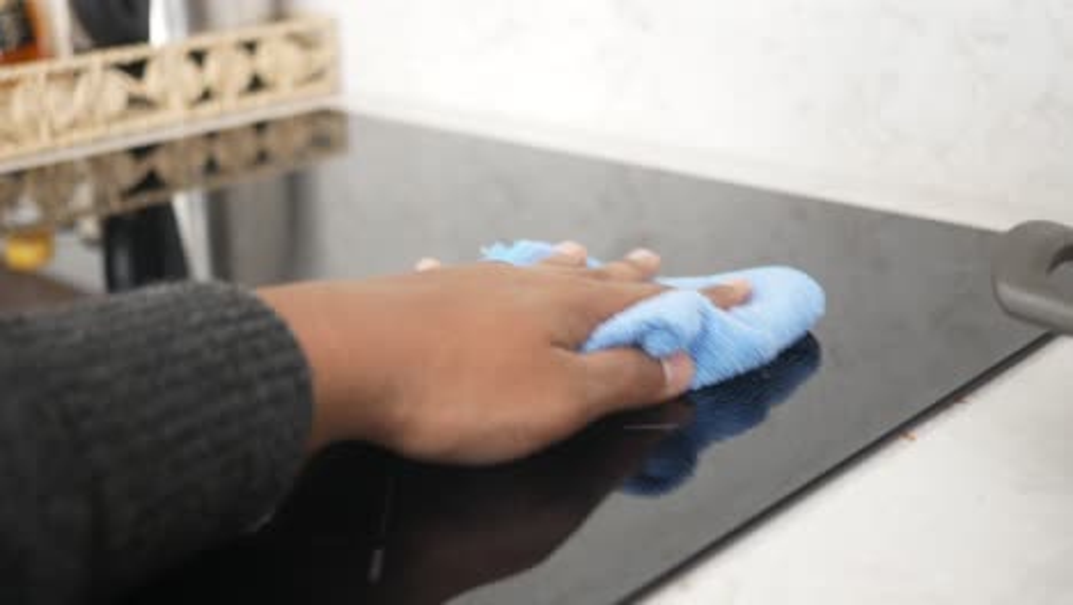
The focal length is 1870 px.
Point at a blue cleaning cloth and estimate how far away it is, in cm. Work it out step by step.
Position in the image: (702, 319)
Edge pixels: (482, 250), (808, 328)
Apparent size = sqrt((808 - 482)**2 + (328 - 250)**2) = 335 px
Real size ~ 15.0 cm
Depth = focal length * real size / apparent size = 1870 * 15.0 / 335 = 83.7 cm
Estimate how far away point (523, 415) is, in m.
0.754
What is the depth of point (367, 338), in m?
0.741
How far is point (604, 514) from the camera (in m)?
0.734
